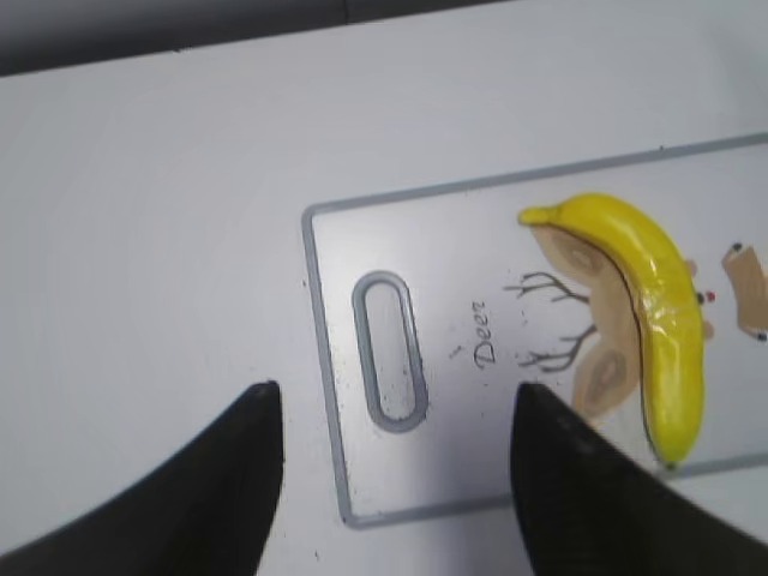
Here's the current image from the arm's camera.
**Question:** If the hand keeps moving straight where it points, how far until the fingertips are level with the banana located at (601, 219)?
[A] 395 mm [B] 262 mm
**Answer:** B

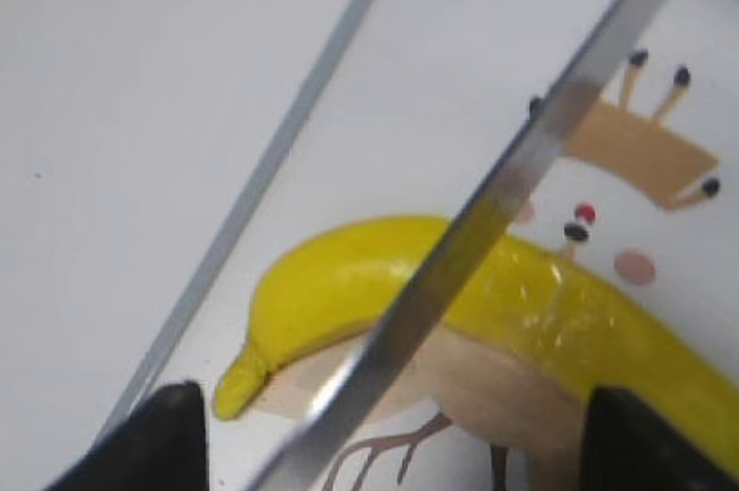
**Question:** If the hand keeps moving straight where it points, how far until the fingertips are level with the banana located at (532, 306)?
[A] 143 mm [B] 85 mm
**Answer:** A

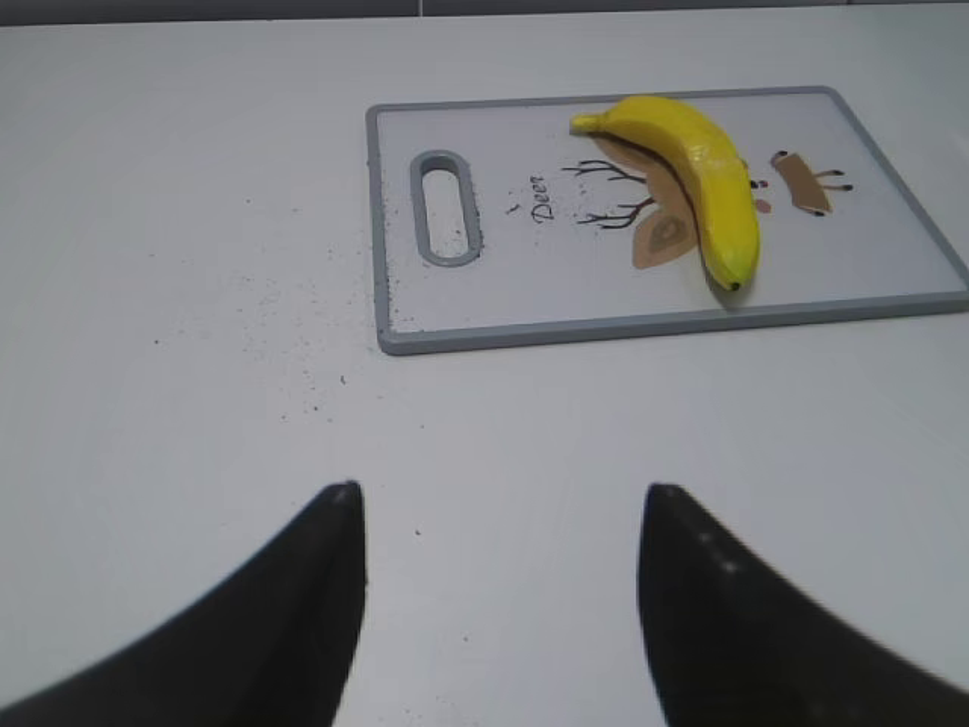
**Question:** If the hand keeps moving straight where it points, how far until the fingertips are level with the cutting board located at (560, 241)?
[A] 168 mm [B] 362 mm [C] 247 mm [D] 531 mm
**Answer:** B

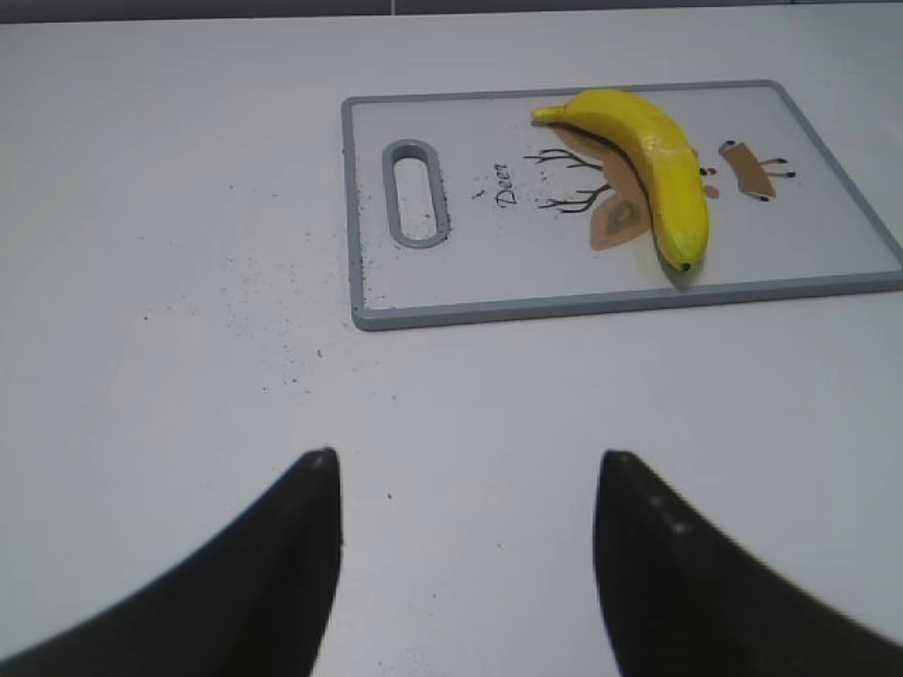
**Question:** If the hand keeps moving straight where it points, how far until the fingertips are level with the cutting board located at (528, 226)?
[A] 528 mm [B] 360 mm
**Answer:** B

